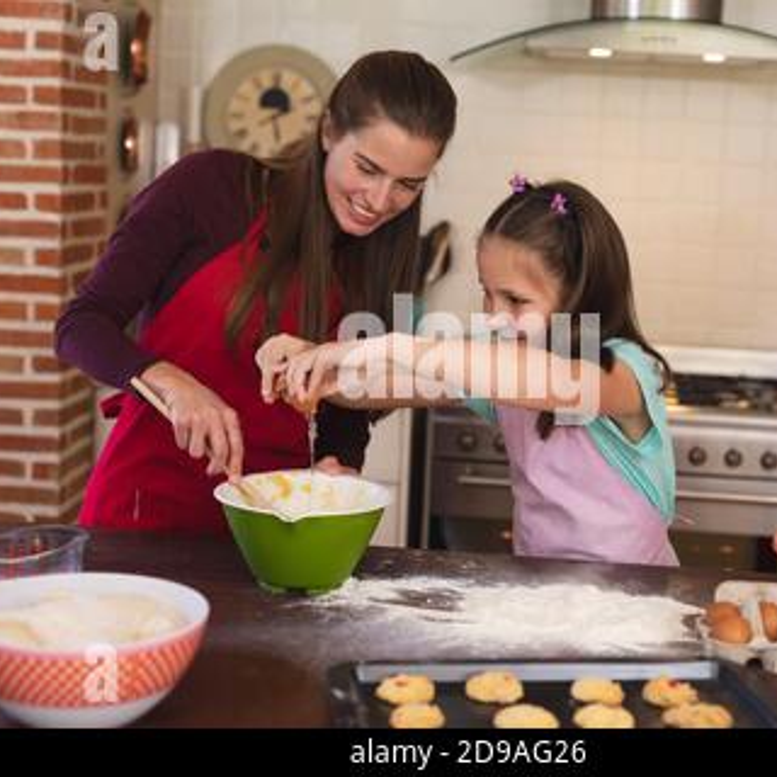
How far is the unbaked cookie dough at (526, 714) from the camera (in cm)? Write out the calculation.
Endpoints: (492, 719), (558, 720)
Real size: about 6.4 cm
Size in pixels = sqrt((558 - 492)^2 + (720 - 719)^2) = 66 px
Focal length: about 1370 px
Depth = focal length * real size / size in pixels = 1370 * 6.4 / 66 = 132.8 cm
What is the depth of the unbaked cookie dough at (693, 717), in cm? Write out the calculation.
Endpoints: (661, 715), (732, 715)
Real size: about 7.0 cm
Size in pixels = 732 - 661 = 71 px
Depth = focal length * real size / size in pixels = 1370 * 7.0 / 71 = 135.1 cm
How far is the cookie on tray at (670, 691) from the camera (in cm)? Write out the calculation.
Endpoints: (642, 697), (693, 687)
Real size: about 5.4 cm
Size in pixels = sqrt((693 - 642)^2 + (697 - 687)^2) = 52 px
Depth = focal length * real size / size in pixels = 1370 * 5.4 / 52 = 142.3 cm
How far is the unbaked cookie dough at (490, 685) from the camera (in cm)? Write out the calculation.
Endpoints: (464, 687), (523, 687)
Real size: about 6.0 cm
Size in pixels = 523 - 464 = 59 px
Depth = focal length * real size / size in pixels = 1370 * 6.0 / 59 = 139.3 cm
